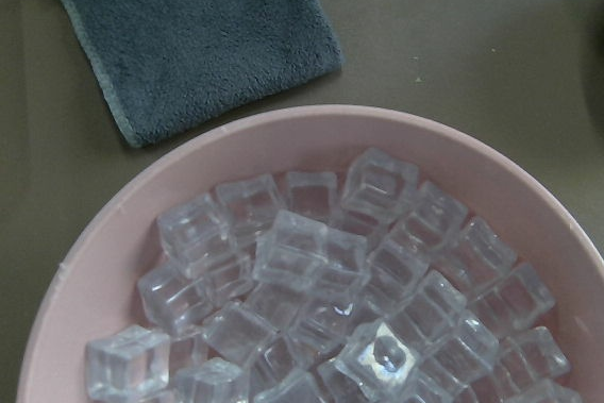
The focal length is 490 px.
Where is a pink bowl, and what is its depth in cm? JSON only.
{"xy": [90, 301], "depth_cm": 17.4}
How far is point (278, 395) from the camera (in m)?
0.199
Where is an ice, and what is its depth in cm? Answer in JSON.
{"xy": [126, 363], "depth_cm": 17.9}
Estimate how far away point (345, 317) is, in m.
0.205
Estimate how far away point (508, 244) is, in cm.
19.3
